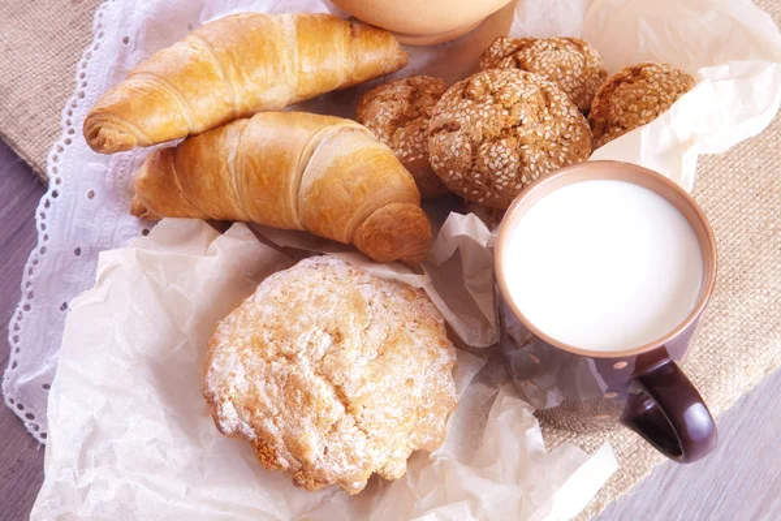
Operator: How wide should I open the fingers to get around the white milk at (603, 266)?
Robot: 0.072 meters
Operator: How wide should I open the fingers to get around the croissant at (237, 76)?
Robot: 0.043 meters
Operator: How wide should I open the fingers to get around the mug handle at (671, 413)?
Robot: 0.026 meters
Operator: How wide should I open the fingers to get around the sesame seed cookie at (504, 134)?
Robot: 0.066 meters
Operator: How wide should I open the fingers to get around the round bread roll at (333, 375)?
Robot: 0.101 meters
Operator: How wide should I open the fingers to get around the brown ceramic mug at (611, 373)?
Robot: 0.075 meters
